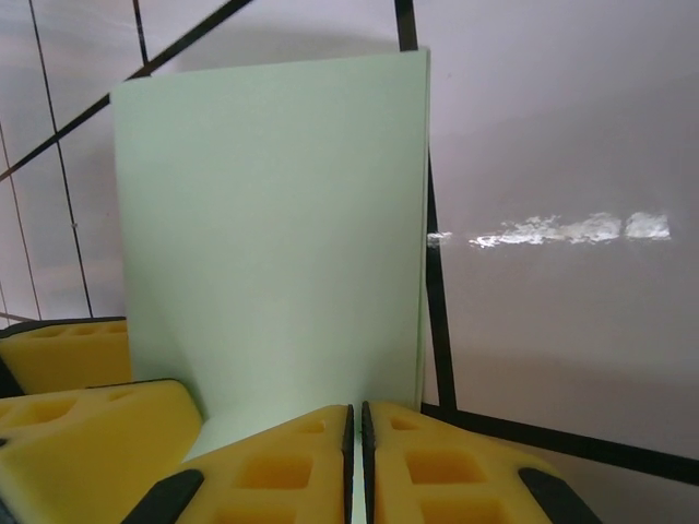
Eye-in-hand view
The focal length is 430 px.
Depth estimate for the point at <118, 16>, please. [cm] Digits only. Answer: 14.9
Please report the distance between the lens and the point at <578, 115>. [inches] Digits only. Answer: 2.5
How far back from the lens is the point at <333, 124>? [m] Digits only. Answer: 0.089
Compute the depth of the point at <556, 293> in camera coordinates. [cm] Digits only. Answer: 7.0
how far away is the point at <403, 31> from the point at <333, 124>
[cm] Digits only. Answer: 2.2
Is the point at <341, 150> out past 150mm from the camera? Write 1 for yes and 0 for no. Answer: 0
